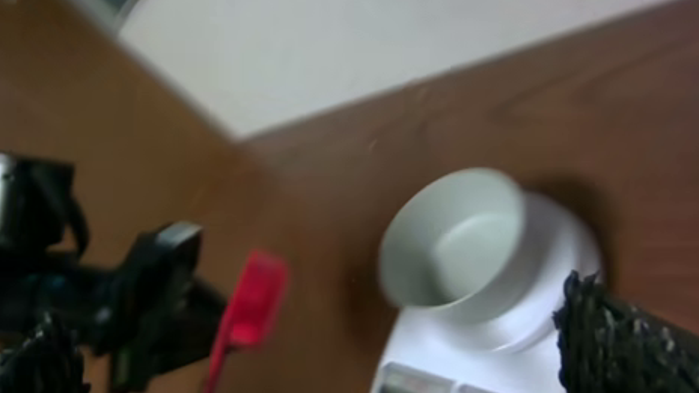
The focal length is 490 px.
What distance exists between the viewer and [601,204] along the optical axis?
39.9cm

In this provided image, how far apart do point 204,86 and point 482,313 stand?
0.831 meters

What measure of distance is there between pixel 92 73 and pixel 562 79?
862 mm

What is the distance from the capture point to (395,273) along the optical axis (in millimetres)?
391

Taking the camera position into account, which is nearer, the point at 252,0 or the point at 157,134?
the point at 252,0

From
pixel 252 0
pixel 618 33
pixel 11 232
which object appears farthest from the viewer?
pixel 252 0

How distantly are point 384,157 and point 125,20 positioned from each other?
64.3 centimetres

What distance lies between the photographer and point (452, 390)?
0.365m

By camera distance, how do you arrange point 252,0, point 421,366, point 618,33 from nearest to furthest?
1. point 421,366
2. point 618,33
3. point 252,0

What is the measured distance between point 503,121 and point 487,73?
4.06 inches

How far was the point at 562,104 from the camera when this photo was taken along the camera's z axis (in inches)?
19.27

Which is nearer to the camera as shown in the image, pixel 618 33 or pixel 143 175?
pixel 618 33

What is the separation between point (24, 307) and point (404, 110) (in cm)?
51.3

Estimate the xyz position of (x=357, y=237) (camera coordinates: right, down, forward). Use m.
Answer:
(0.008, 0.047, 0.582)

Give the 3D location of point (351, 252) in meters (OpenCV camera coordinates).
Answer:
(0.001, 0.063, 0.573)

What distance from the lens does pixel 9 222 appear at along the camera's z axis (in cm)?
29.2

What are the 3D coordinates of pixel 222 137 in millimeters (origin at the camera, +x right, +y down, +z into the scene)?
(-297, -137, 1108)

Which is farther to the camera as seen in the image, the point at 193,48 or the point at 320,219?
the point at 193,48

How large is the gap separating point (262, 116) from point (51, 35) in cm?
44.6

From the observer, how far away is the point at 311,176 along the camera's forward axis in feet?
2.465

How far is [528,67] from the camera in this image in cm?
55.8

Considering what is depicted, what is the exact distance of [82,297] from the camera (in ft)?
1.018

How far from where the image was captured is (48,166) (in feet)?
1.003
